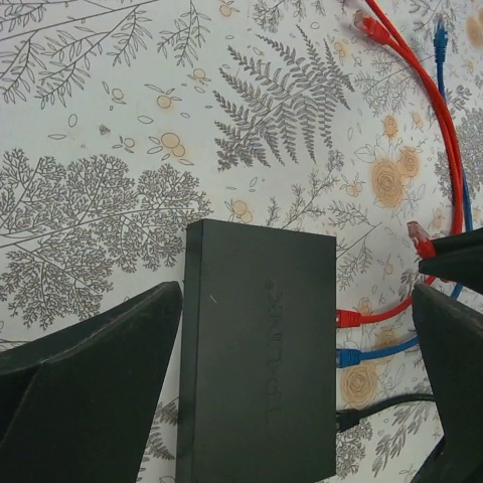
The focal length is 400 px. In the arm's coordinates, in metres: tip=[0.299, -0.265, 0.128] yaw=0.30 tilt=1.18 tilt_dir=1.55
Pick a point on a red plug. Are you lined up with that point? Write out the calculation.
Red plug: pixel (365, 24)
Going straight down, the gripper lands at: (202, 301)
Error right in the picture ≈ 0.143 m
Error up in the picture ≈ 0.251 m
Picture right, in the arm's axes = (cos(yaw), sin(yaw)) = (cos(0.30), sin(0.30)) = (0.955, 0.296)
Picture up, in the arm's axes = (-sin(yaw), cos(yaw)) = (-0.296, 0.955)
Move = error right × picture right + error up × picture up = 0.143 × (0.955, 0.296) + 0.251 × (-0.296, 0.955) = (0.062, 0.282) m
New position = tip + move = (0.299, -0.265) + (0.062, 0.282) = (0.361, 0.017) m
Length of the move = √(0.062² + 0.282²) = 0.289 m
Lined up (within 0.02 m)? 0.289 ≥ 0.02, so no
